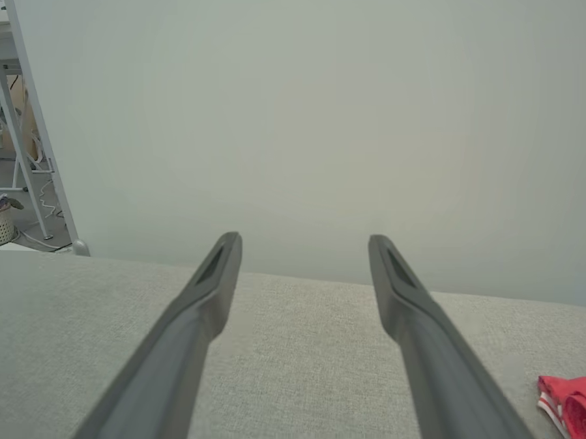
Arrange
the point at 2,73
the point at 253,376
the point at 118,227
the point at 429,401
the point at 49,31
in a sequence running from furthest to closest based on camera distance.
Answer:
the point at 2,73 > the point at 118,227 > the point at 49,31 > the point at 253,376 > the point at 429,401

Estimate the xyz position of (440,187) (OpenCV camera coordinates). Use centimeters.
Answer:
(24.7, -5.3, 53.7)

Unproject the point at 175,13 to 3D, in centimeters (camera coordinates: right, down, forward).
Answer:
(-20.0, -35.1, 53.1)

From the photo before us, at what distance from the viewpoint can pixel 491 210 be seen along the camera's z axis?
1.746 feet

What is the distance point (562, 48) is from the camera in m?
0.42

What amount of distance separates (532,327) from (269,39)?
0.54m

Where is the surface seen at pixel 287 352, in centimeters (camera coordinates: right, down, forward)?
(-0.6, 12.9, 31.4)

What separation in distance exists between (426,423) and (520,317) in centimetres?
40.6

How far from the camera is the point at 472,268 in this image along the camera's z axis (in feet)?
1.90

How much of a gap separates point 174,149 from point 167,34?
205 mm

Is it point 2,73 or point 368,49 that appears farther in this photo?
point 2,73

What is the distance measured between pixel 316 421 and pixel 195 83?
21.66 inches

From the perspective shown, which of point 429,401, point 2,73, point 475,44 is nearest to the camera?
point 429,401

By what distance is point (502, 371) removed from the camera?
0.29 meters

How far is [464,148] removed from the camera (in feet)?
1.65

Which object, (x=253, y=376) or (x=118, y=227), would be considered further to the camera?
(x=118, y=227)

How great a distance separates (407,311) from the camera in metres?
0.08

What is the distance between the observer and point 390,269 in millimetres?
91

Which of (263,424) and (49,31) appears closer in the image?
(263,424)

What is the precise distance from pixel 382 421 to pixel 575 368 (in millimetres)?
207

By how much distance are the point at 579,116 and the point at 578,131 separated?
21 mm

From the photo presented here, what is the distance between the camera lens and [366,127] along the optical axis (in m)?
0.53

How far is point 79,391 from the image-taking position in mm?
270
